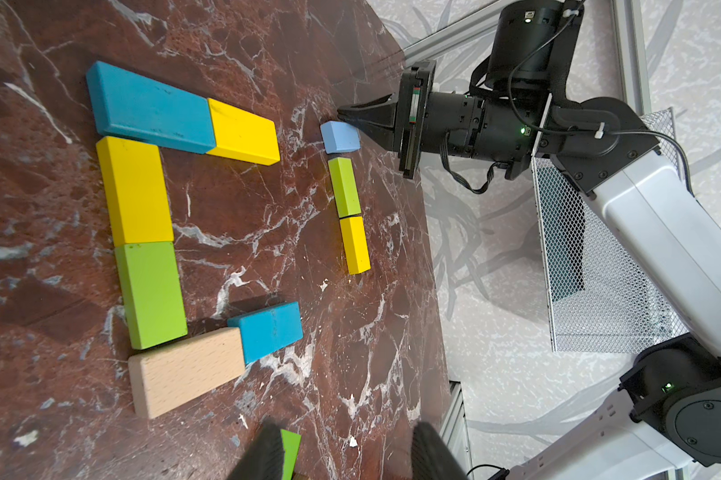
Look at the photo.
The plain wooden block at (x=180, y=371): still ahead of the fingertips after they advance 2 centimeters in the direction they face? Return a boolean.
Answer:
True
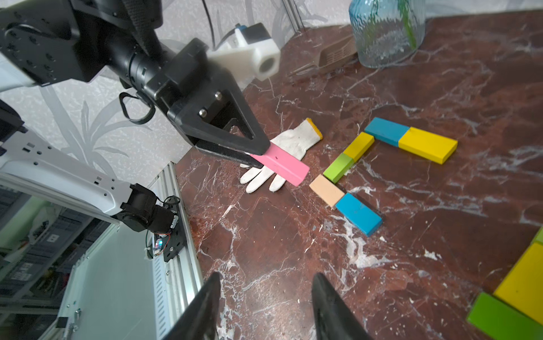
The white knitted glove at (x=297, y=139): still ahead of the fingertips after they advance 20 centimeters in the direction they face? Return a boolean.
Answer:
True
